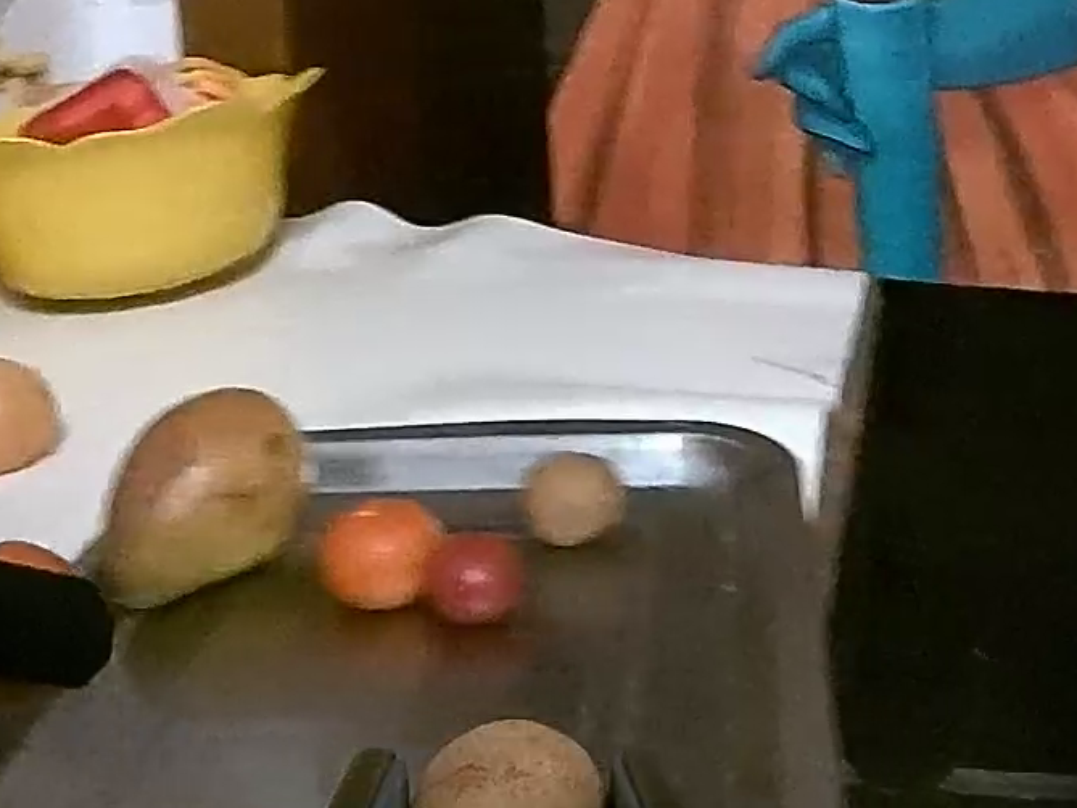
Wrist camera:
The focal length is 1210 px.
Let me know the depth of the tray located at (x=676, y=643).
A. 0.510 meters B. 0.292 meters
B

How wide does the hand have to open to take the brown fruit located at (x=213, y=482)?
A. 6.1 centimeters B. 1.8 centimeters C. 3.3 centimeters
A

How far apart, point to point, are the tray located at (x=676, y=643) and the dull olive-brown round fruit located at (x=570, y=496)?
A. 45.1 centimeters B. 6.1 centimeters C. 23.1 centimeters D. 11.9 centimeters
B

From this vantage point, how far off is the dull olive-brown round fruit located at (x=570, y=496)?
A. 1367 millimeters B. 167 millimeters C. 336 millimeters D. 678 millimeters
C

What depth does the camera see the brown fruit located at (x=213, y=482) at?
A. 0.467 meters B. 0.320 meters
B

